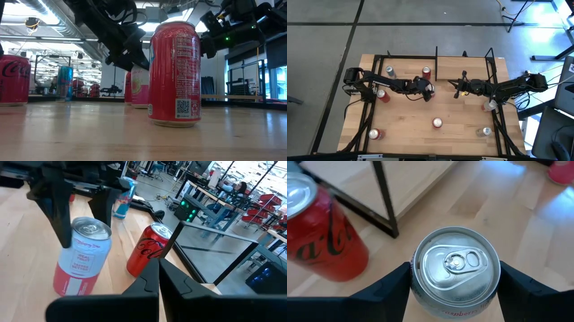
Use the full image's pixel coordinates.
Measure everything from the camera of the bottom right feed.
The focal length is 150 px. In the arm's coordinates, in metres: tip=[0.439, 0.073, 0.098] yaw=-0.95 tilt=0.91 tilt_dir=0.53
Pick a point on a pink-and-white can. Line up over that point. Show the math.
Pink-and-white can: pixel (455, 266)
Spot straight below the gripper: (445, 268)
Offset right in the image ~ 0.002 m
Offset up in the image ~ -0.008 m
Image right, in the arm's axes = (cos(yaw), sin(yaw)) = (cos(-0.95), sin(-0.95)) = (0.582, -0.813)
Image up, in the arm's axes = (-sin(yaw), cos(yaw)) = (0.813, 0.582)
Move = offset right * image right + offset up * image up = 0.002 * (0.582, -0.813) + (-0.008) * (0.813, 0.582) = (-0.005, -0.006) m
New position = tip + move = (0.439, 0.073) + (-0.005, -0.006) = (0.434, 0.067) m
Distance to move = sqrt((-0.005)**2 + (-0.006)**2) = 0.008 m
Lined up before moving (within 0.02 m)? 0.008 < 0.02, so yes
